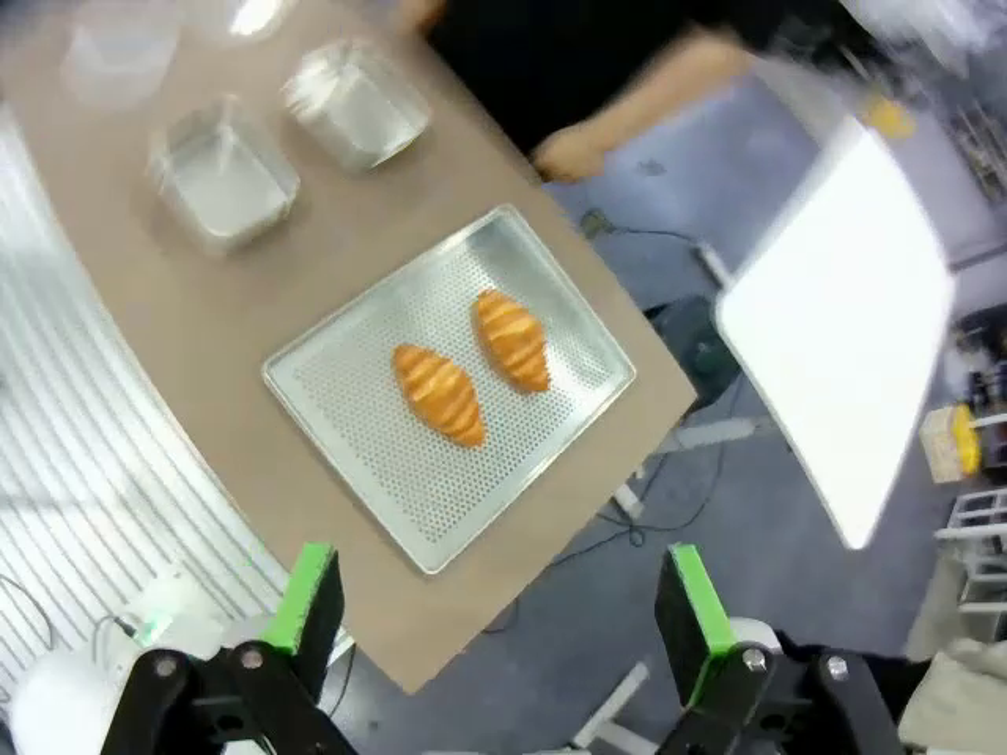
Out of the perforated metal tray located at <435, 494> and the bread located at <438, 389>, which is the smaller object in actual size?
bread
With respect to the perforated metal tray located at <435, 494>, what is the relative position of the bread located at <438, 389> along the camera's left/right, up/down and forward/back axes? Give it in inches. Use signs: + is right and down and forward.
(+0.3, -4.9, -0.7)
